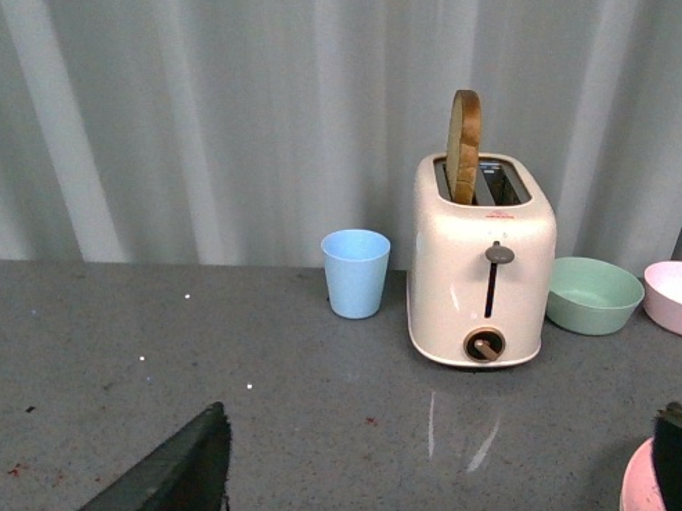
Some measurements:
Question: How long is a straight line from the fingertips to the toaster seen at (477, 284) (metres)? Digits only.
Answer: 0.401

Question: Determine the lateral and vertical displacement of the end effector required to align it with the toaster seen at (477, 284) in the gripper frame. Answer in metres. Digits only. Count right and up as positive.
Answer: 0.071, -0.160

